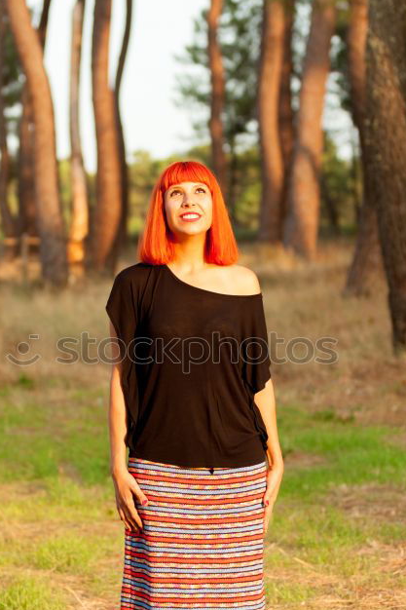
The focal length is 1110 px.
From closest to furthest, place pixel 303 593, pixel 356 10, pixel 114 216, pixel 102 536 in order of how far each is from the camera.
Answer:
pixel 303 593 → pixel 102 536 → pixel 356 10 → pixel 114 216

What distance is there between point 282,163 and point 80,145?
613 cm

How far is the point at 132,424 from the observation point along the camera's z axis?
332 centimetres

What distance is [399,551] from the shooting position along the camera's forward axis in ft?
18.5

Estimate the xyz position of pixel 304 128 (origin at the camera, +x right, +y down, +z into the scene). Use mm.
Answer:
(2167, -3782, 23957)

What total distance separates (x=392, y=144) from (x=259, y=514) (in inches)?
346

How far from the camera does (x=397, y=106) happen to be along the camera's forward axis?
1157 centimetres

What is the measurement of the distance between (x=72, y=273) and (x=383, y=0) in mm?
14256

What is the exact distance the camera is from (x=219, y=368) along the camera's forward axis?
331cm

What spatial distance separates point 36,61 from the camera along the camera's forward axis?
66.9ft

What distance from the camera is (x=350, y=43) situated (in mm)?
18003

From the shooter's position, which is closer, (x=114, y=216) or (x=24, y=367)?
(x=24, y=367)

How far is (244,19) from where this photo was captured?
45.1 m

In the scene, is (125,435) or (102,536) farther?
(102,536)

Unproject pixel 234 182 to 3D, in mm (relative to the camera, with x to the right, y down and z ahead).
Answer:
(1419, -5578, 50909)

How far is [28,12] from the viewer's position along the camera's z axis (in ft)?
66.1

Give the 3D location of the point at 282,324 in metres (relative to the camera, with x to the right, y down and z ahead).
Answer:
(1.03, 0.25, 14.38)

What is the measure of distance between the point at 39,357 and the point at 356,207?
28315 mm

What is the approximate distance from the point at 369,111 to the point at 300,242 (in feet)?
44.2

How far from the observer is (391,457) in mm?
7817

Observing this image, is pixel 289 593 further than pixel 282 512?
No

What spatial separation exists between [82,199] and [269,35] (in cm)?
737

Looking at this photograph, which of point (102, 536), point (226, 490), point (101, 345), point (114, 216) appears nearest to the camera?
point (226, 490)
